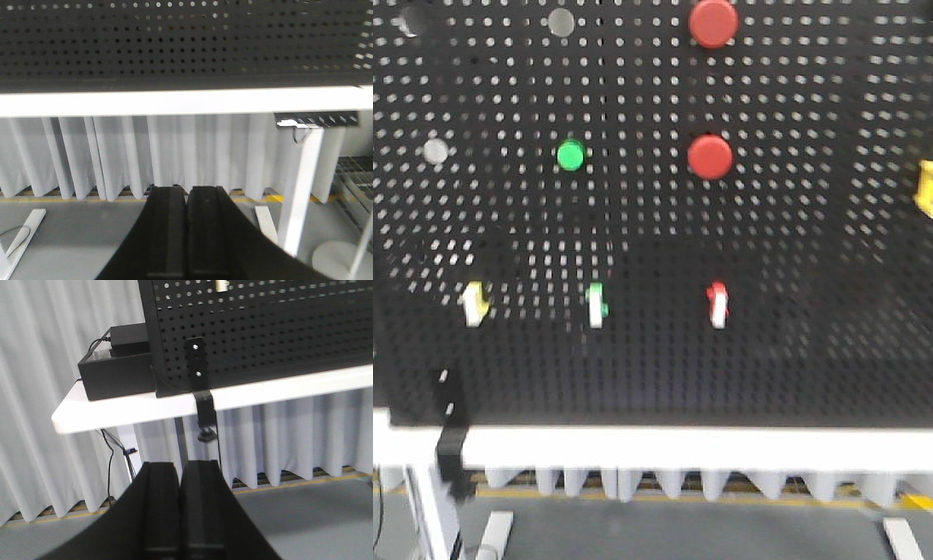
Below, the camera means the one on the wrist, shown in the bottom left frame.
The z-distance from the camera to the spot at (248, 328) is 464 millimetres.
The distance from the spot at (133, 534) to the spot at (31, 356) is 1275 millimetres.
From the camera, the black box @ (114, 371) is more distant than the spot at (133, 534) by 436 millimetres.
By my estimate, the spot at (266, 501) is 1395 millimetres from the camera.
The depth at the spot at (357, 498) is 1327 millimetres.
The extra depth of the spot at (227, 466) over the spot at (279, 311) is 913 millimetres.
Seen from the camera, the spot at (31, 356) lies at a depth of 1177 millimetres.
